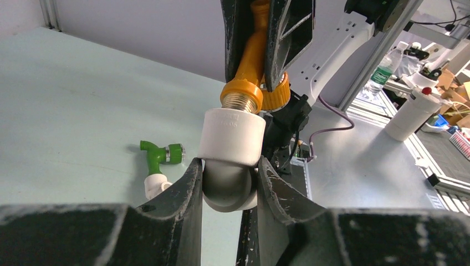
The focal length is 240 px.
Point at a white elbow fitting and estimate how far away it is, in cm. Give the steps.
Position in the image: (230, 144)
Endpoints: (223, 212), (235, 109)
Span in pixels = sqrt((235 - 223)**2 + (212 - 109)**2) = 104 px
Real span ~ 5.6 cm
Depth = focal length * real span / span in pixels = 240 * 5.6 / 104 = 12.9 cm
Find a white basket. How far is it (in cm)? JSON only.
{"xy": [457, 138], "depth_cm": 280.7}
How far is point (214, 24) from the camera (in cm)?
74.3
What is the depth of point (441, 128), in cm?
290.9
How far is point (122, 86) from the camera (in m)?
0.615
